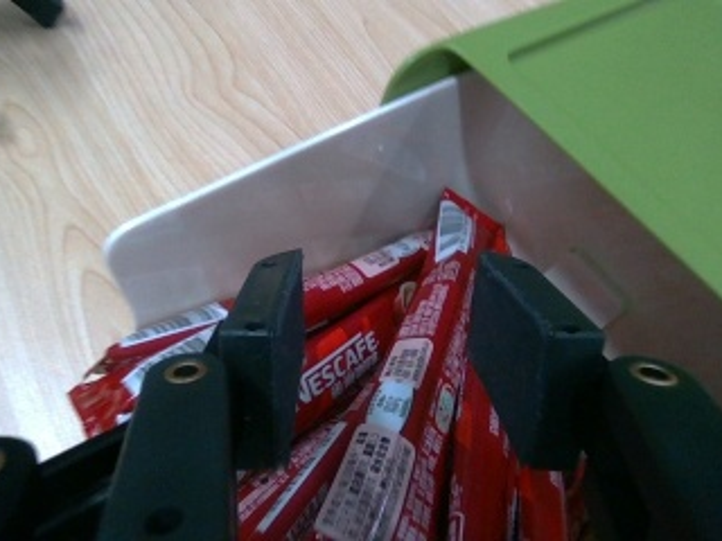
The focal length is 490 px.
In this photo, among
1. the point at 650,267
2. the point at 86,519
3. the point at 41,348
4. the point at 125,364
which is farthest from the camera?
the point at 41,348

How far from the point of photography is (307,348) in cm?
14.5

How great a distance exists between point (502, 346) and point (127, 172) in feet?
0.773

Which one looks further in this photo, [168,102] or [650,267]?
[168,102]

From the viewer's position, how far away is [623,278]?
155mm

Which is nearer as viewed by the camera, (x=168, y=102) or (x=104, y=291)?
(x=104, y=291)

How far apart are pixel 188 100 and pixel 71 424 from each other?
0.189m

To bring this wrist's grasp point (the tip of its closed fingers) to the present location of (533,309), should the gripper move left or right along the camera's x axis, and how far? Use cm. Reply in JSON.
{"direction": "right", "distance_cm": 2.3}

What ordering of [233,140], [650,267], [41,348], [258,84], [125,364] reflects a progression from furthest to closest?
[258,84] → [233,140] → [41,348] → [650,267] → [125,364]

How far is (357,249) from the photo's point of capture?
0.607 ft

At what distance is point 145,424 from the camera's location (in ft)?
0.189

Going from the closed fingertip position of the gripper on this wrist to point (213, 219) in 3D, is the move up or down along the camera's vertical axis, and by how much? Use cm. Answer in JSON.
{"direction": "up", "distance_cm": 2.0}

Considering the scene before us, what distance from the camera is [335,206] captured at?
0.514 feet

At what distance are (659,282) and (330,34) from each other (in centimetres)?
26.9

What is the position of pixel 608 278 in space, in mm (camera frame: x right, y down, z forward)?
(79, 3, 161)

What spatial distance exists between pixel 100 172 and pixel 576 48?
0.229 m

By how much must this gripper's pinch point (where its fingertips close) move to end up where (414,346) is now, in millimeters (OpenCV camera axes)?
(9, 13, 13)

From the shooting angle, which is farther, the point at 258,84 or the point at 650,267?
the point at 258,84

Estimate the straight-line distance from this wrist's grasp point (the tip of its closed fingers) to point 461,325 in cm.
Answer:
3.8

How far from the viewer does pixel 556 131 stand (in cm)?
12.2

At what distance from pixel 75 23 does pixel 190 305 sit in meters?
0.270

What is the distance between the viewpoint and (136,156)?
261mm

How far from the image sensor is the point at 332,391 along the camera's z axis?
0.147 m

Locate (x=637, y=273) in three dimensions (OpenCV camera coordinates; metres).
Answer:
(0.083, 0.001, 0.150)

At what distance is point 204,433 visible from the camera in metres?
0.057

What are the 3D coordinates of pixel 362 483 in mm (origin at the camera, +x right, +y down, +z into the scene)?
(0, 41, 95)

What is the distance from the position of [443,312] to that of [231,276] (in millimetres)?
64
